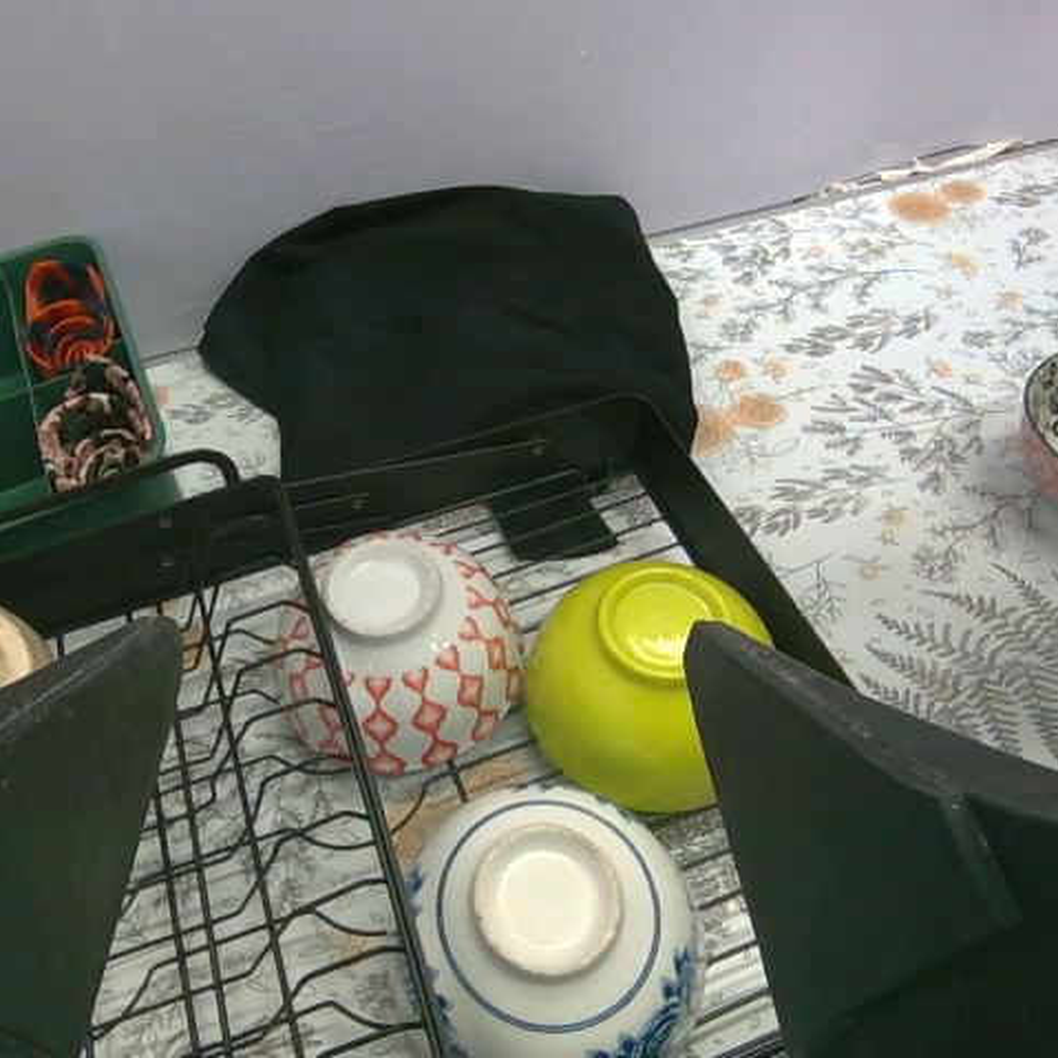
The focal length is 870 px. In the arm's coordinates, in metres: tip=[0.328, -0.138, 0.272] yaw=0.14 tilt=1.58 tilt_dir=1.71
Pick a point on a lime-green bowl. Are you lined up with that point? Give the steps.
Lime-green bowl: pixel (606, 688)
Going straight down, the gripper lands at: (466, 932)
Gap right in the picture ≈ 0.054 m
Gap up in the picture ≈ 0.088 m
Picture right, in the arm's axes = (cos(yaw), sin(yaw)) = (cos(0.14), sin(0.14)) = (0.990, 0.140)
Picture up, in the arm's axes = (-sin(yaw), cos(yaw)) = (-0.140, 0.990)
Move = gap right × picture right + gap up × picture up = 0.054 × (0.990, 0.140) + 0.088 × (-0.140, 0.990) = (0.041, 0.095) m
Target = tip + move = (0.328, -0.138) + (0.041, 0.095) = (0.369, -0.043) m
Length of the move = √(0.041² + 0.095²) = 0.103 m
Lined up (within 0.02 m)? 0.103 ≥ 0.02, so no
